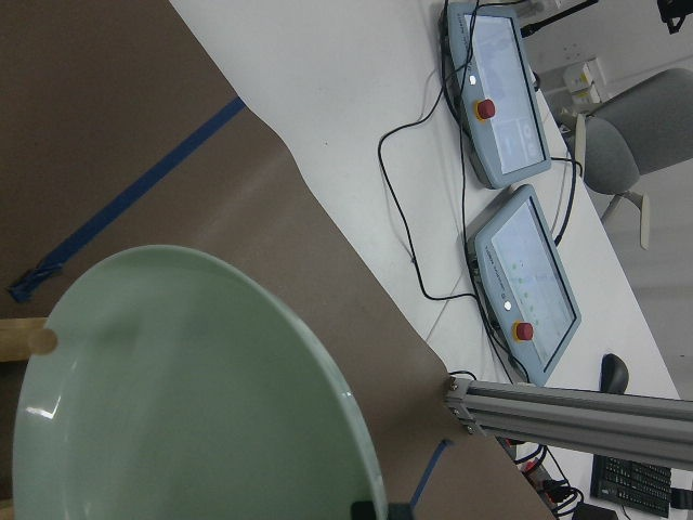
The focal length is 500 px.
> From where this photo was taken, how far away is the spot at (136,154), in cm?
35.6 centimeters.
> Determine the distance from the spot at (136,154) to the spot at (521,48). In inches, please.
30.8 inches.
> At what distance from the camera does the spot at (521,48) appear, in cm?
90.6 centimeters.
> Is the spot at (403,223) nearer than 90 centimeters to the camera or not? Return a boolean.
True
